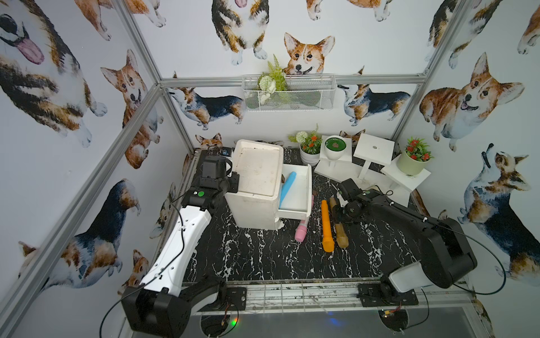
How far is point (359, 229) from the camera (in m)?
0.927
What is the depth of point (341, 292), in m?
0.769
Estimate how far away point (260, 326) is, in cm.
73.0
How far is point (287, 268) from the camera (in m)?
0.824
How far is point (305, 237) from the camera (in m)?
0.878
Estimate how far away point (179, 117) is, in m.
1.083
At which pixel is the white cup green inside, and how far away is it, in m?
(335, 146), 0.925 m
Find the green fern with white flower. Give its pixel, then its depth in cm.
(267, 86), 83.5 cm
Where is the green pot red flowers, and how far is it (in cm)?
(411, 162), 84.5 cm
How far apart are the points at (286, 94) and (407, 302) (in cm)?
89.2
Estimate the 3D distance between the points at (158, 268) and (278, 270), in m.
0.510
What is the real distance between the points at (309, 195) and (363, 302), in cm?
42.2
